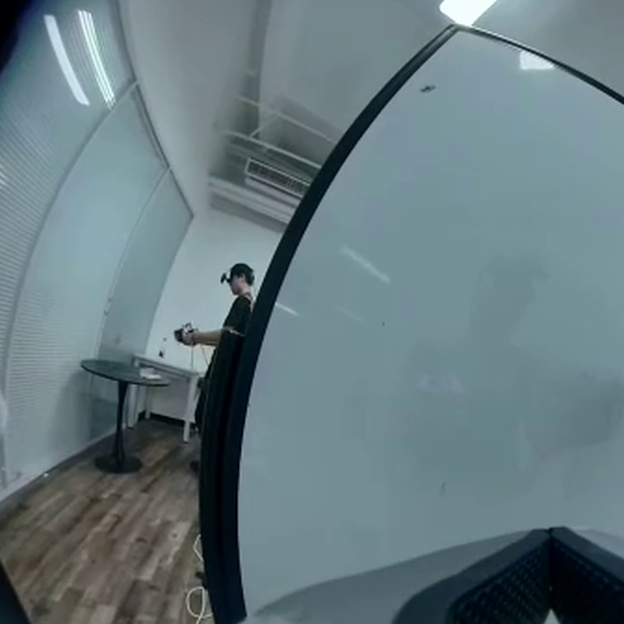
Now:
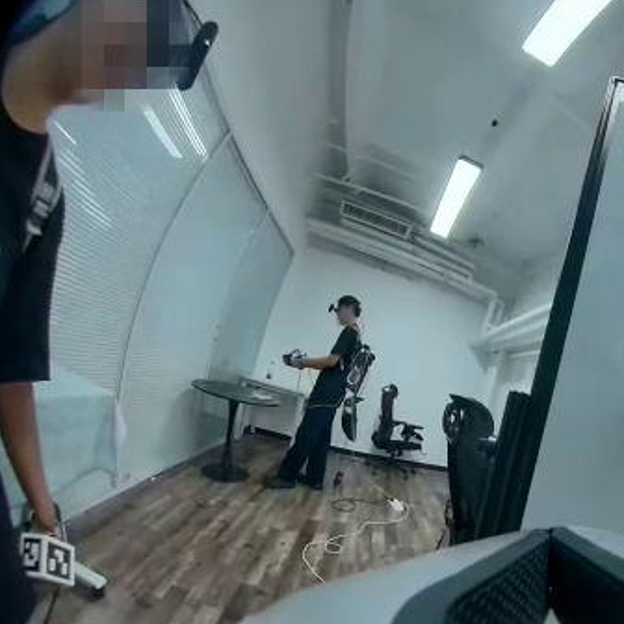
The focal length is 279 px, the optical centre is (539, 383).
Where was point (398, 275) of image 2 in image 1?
hidden
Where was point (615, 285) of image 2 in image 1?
[351, 211]
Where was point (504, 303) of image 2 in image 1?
hidden
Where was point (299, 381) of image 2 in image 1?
[193, 359]
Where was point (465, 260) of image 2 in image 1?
hidden
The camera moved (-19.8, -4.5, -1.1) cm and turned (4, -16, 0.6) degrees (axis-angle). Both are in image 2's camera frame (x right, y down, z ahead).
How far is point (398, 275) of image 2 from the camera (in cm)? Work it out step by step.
Match in image 1: hidden, so can't triangulate
Estimated depth ≈ 359.6 cm
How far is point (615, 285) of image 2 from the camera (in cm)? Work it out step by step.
Match in image 1: (351, 211)
Lens distortion: too large to triangulate
Estimated depth ≈ 28.3 cm
